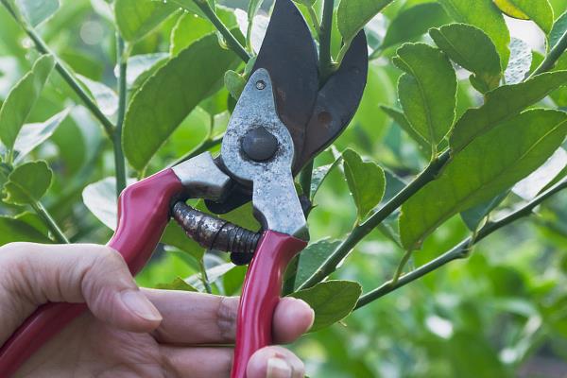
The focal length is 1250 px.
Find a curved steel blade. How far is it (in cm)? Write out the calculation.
Pixel: (335, 101)
Edges: (298, 171), (366, 41)
Size in the image = sqrt((366 - 298)^2 + (171 - 41)^2) = 147 px
Actual size: about 6.5 cm
Distance = focal length * actual size / size in the image = 1250 * 6.5 / 147 = 55.3 cm
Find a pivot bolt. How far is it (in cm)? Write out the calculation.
Pixel: (259, 145)
Edges: (242, 138), (276, 150)
Size in the image = sqrt((276 - 242)^2 + (150 - 138)^2) = 36 px
Actual size: about 1.6 cm
Distance = focal length * actual size / size in the image = 1250 * 1.6 / 36 = 55.6 cm
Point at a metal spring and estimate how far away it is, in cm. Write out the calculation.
Pixel: (215, 231)
Edges: (172, 212), (254, 249)
Size in the image = sqrt((254 - 172)^2 + (249 - 212)^2) = 90 px
Actual size: about 3.8 cm
Distance = focal length * actual size / size in the image = 1250 * 3.8 / 90 = 52.8 cm
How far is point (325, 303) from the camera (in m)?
0.537
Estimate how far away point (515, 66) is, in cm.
57.5
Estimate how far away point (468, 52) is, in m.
0.540
